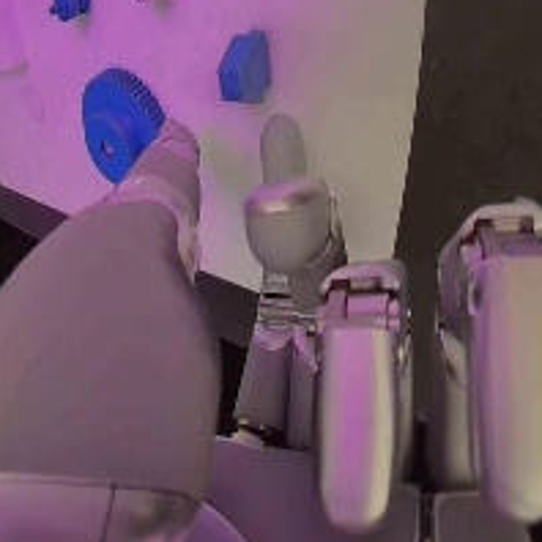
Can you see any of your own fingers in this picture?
Yes, several of your grey fingers are in view.

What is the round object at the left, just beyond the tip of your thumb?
It's a gear with teeth along its edge.

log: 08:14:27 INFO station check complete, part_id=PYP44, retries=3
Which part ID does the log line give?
PYP44

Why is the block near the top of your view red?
It's blue, not red.

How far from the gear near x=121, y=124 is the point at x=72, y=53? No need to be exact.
6 cm

